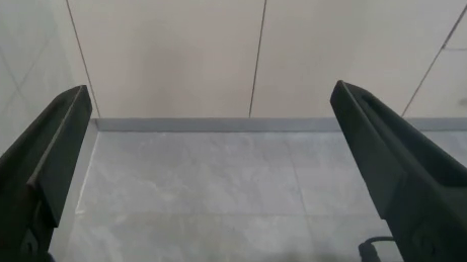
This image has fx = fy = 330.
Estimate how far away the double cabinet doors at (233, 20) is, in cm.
64.7
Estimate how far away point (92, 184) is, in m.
0.800
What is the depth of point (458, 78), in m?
0.746
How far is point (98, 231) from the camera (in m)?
0.730
